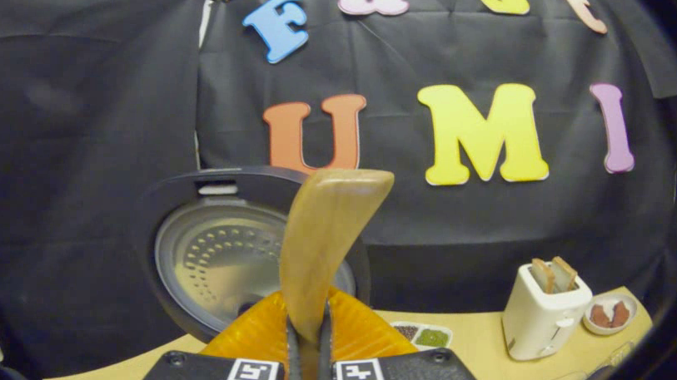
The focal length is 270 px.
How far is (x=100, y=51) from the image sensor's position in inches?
19.04

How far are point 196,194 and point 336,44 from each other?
0.788m

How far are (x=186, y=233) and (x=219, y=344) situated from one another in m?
0.141

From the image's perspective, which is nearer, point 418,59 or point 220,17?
point 418,59

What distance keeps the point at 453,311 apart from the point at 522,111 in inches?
26.88

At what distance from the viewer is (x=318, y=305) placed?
10.1cm

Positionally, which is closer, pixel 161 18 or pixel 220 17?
pixel 161 18

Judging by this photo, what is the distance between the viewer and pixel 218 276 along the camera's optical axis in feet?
0.713

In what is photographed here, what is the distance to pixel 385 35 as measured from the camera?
703 millimetres

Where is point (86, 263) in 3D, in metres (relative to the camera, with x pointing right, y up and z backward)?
(-0.736, -0.264, -0.501)

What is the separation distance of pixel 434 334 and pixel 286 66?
0.965m

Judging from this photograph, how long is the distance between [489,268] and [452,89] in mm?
575

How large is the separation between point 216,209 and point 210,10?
1220mm

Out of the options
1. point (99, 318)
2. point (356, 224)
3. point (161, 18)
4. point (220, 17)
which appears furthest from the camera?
point (220, 17)

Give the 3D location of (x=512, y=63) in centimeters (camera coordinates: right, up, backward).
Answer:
(55.3, 42.4, -60.5)

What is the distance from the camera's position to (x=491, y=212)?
0.646 m

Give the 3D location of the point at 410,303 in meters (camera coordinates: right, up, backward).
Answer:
(0.218, -0.374, -0.702)

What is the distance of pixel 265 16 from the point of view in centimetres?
79.4

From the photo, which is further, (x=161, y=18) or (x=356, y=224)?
(x=161, y=18)

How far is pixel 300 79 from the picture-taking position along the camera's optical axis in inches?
30.79

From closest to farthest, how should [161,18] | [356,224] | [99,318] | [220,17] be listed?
1. [356,224]
2. [99,318]
3. [161,18]
4. [220,17]

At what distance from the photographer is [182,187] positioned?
172 mm

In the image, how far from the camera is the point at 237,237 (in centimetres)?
20.0
